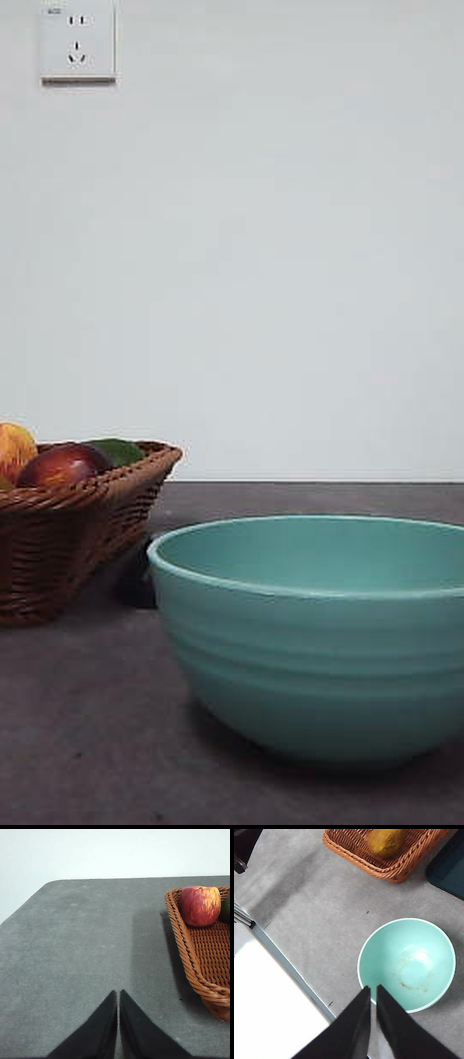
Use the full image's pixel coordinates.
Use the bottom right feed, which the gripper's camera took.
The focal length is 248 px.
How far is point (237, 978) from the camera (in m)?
0.452
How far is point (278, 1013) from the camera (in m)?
0.393
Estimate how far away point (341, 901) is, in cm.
45.0
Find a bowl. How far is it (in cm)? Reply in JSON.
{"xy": [406, 963], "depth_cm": 35.3}
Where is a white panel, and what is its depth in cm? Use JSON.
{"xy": [252, 1007], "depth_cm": 41.4}
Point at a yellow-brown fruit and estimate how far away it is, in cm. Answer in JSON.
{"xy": [387, 836], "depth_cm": 40.1}
